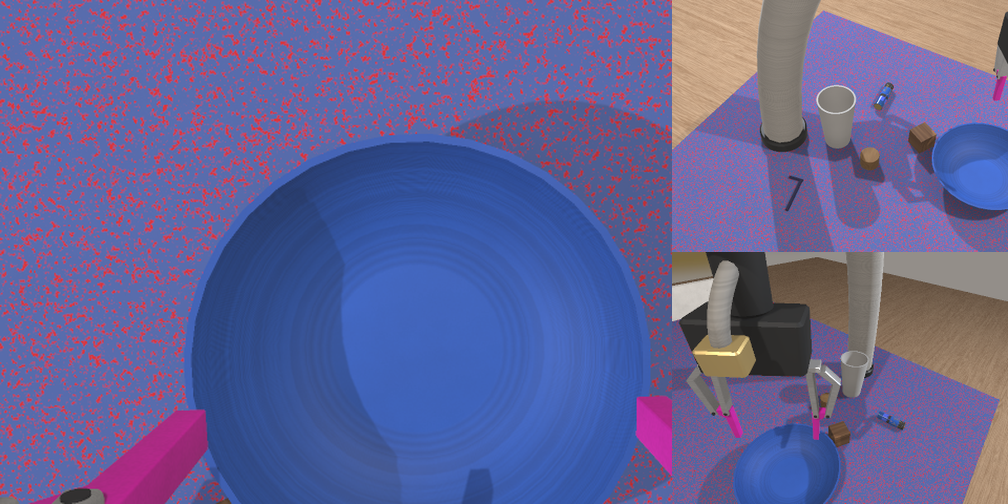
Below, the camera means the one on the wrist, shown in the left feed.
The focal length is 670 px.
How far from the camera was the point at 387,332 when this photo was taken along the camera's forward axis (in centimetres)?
29.8

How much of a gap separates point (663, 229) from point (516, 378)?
94mm

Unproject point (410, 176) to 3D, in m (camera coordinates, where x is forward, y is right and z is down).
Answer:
(0.273, 0.031, -0.031)

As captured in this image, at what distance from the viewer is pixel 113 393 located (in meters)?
0.320

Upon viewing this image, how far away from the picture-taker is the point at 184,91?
30.8 cm

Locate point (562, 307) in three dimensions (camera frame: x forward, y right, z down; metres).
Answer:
(0.277, 0.097, 0.024)

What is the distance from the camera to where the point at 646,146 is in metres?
0.283

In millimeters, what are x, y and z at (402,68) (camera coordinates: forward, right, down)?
(295, 30, -81)

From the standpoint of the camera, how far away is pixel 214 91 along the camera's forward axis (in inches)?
12.05

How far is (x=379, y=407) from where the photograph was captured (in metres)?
0.301

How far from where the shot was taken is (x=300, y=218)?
0.919ft

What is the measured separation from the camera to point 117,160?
1.028 ft

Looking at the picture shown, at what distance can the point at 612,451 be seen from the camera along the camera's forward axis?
0.255m

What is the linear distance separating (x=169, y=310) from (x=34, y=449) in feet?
0.300
